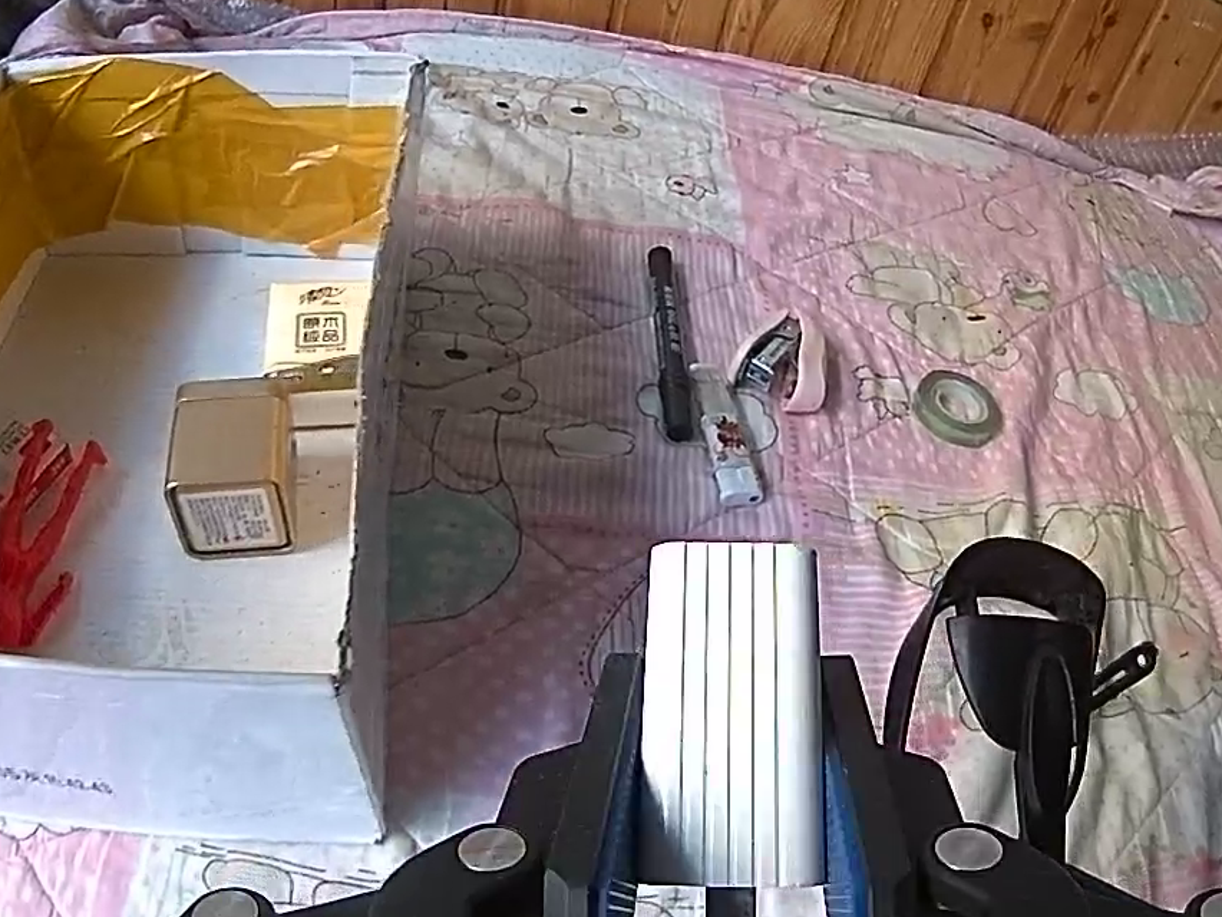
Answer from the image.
If something is placed just left of the red toy in the picture, is it on the side of the red toy that faces the white plug?
Answer:
no
If the red toy were packed so it is in the same image column as the little card near (316,320), would that mean pushing it left?
Answer:
no
Sweeping sideways from the photo's centre, which direction gets you to the edge without ever passing the little card near (316,320), left or right?
Answer:
right
Compared with the spot now at the image centre, does the small gold box near (230,468) slip out of the picture later or earlier when the camera turns left?
Answer:
later
